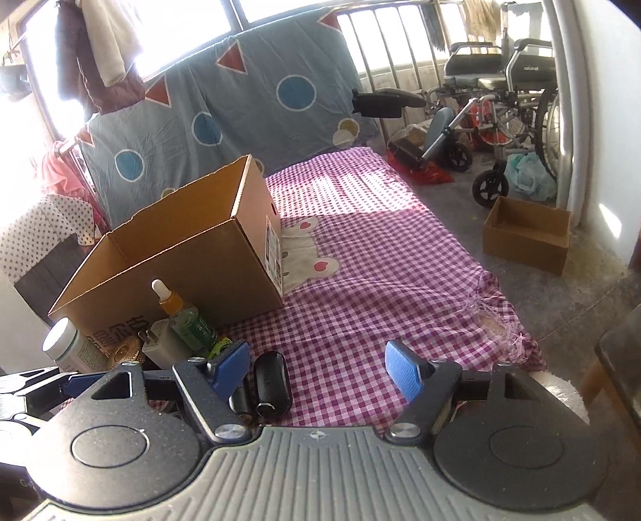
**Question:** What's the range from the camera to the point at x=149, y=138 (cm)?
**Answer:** 137.5 cm

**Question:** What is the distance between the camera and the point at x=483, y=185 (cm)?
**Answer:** 102.4 cm

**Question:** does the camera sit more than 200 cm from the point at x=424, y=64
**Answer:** No

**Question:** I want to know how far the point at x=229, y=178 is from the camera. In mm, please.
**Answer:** 408 mm

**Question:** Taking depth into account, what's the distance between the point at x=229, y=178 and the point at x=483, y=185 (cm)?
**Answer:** 102.0 cm

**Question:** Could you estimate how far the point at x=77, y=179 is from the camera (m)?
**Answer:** 1.404 m

